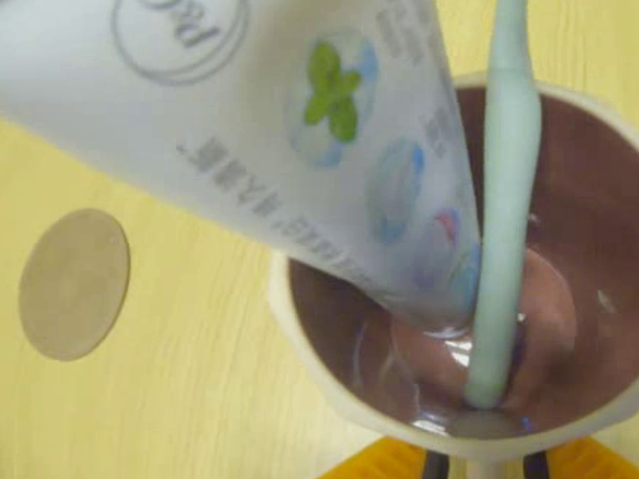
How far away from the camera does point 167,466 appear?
0.188 meters

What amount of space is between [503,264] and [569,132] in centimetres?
4.3

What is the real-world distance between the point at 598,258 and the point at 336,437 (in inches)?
4.95

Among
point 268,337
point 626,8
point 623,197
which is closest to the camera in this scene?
point 623,197

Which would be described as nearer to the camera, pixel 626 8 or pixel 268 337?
pixel 268 337

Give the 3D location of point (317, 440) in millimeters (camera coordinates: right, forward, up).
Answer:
(-7, 174, -90)

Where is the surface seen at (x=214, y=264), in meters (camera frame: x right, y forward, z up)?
(-0.052, 0.224, -0.014)

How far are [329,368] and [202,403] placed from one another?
0.135m

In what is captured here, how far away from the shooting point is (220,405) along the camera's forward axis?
19.3 centimetres

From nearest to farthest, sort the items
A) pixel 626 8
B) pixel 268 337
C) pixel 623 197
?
pixel 623 197 → pixel 268 337 → pixel 626 8

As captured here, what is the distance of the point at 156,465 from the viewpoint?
0.623 feet

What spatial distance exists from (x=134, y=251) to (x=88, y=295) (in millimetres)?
41

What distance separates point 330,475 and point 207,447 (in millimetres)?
102

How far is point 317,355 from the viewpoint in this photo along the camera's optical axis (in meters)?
0.086

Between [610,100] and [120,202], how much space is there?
0.930 feet

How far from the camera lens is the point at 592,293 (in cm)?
12.2

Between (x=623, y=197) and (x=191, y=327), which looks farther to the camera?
(x=191, y=327)

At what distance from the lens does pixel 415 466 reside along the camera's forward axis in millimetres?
107

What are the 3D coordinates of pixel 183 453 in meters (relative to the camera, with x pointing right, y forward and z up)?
(-0.071, 0.188, -0.107)

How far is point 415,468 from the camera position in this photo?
106 mm

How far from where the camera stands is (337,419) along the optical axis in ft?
0.576

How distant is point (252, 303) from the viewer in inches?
8.20
